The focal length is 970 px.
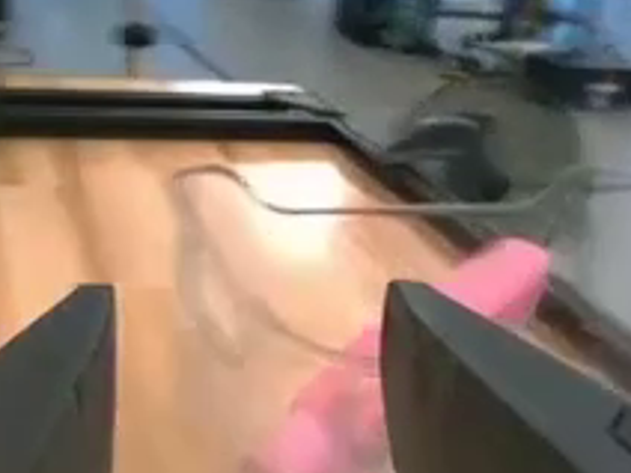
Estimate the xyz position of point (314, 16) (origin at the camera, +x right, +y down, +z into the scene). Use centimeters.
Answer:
(-2.3, -133.5, 583.2)

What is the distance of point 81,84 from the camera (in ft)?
2.799

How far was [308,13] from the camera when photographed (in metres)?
5.881

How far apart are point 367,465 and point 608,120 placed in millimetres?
4681

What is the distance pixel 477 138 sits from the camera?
0.785 metres

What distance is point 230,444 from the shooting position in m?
0.424

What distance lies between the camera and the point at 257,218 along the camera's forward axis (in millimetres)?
655

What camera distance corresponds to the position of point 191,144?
30.82 inches

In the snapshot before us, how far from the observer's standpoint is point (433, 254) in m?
0.648

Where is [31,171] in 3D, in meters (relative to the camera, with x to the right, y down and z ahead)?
(-0.205, -0.046, 0.671)

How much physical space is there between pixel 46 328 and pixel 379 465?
28.3cm

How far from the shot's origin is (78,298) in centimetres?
10.0

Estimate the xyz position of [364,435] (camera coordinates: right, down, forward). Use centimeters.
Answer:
(1.5, 6.9, 35.0)

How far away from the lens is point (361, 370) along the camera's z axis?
1.219 feet

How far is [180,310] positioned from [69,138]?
0.279 metres
